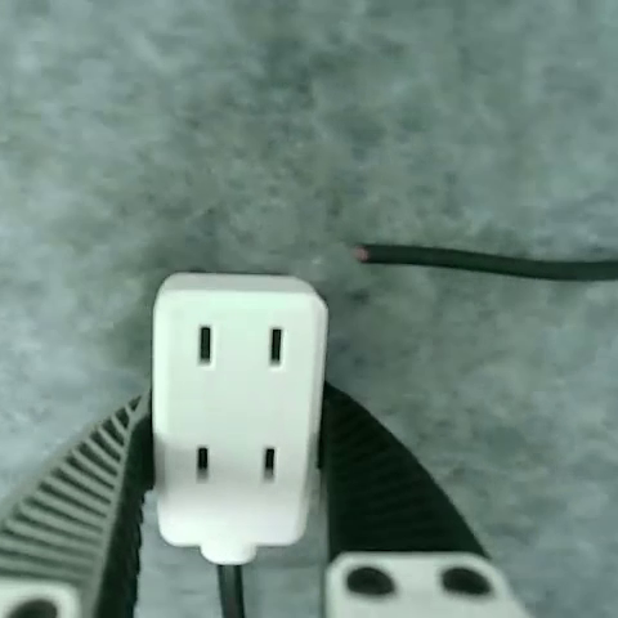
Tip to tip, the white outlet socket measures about 0.055 metres.
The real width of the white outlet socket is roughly 0.030 metres.
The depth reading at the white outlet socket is 0.102 metres.
